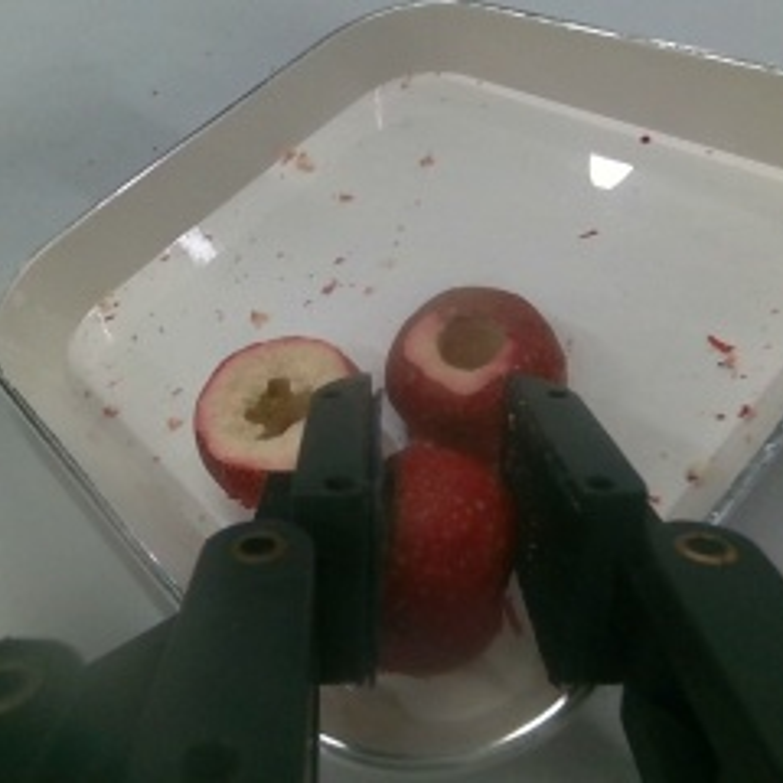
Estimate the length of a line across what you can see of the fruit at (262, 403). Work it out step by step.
Physical span ≈ 2.9 cm
Edges: (216, 476), (305, 336)
Apparent span = √((305 − 216)² + (476 − 336)²) = 166 px
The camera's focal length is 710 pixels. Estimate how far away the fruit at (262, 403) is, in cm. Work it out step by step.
Depth = focal length × physical span / apparent span = 710 × 2.9 / 166 = 12.4 cm
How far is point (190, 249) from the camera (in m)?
0.178
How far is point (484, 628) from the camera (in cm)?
7.9
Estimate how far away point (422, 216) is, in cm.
16.3
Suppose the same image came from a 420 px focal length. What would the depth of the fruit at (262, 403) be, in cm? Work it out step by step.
Depth = focal length × physical span / apparent span = 420 × 2.9 / 166 = 7.3 cm
